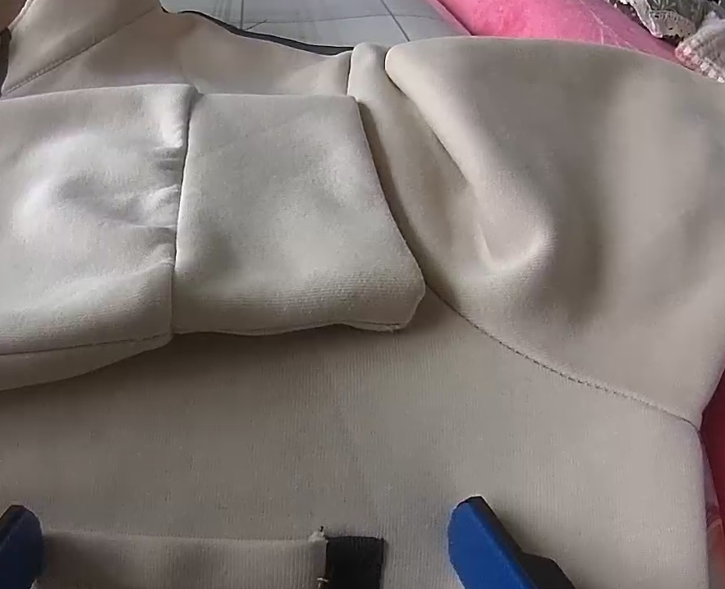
The picture puts the spot at pixel (x=321, y=125) at a depth of 17.8 centimetres.
In the real scene, the spot at pixel (x=525, y=19) and the spot at pixel (x=295, y=338) are separated by 33.1 centimetres, point to point.
Seen from the camera, the spot at pixel (x=525, y=19) lies at a depth of 33.1 centimetres.
Measured from the camera, the spot at pixel (x=295, y=338) is 13.7 centimetres away.
Given the spot at pixel (x=435, y=257) and the spot at pixel (x=34, y=36), the farther one from the lens is the spot at pixel (x=34, y=36).
The direct distance between the spot at pixel (x=218, y=463) and the spot at pixel (x=435, y=257) works out to 8.5 centimetres.
